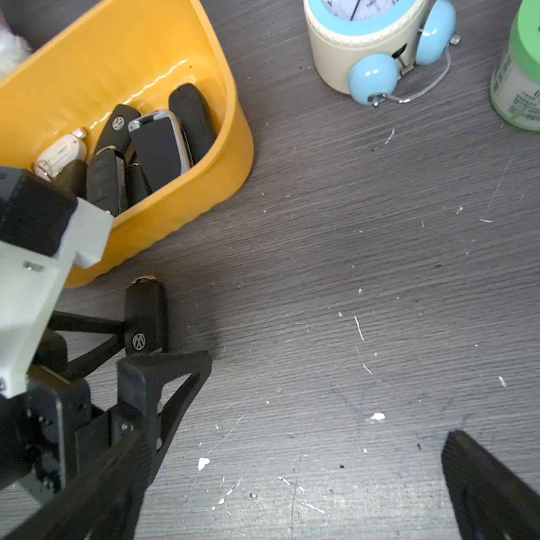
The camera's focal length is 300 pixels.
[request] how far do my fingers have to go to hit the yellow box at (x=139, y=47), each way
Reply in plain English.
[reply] Move 13.8 centimeters to the left, 13.0 centimeters up and 23.2 centimeters forward.
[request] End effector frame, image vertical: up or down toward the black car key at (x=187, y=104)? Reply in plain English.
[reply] It has to go up to point at the black car key at (x=187, y=104).
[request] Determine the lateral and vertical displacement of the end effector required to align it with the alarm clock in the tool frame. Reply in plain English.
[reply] Translate 3.8 centimeters to the right and 12.5 centimeters up.
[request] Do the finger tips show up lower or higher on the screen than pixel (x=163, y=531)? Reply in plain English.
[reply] In the picture, the finger tips appear higher than pixel (x=163, y=531).
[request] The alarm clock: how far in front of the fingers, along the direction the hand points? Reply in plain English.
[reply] Approximately 16.5 centimeters.
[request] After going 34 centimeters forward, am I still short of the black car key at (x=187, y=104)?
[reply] no
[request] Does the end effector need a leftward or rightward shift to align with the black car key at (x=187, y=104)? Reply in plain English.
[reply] Looks like left.
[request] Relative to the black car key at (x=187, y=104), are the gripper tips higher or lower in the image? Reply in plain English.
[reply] In the image, the gripper tips appear lower than the black car key at (x=187, y=104).
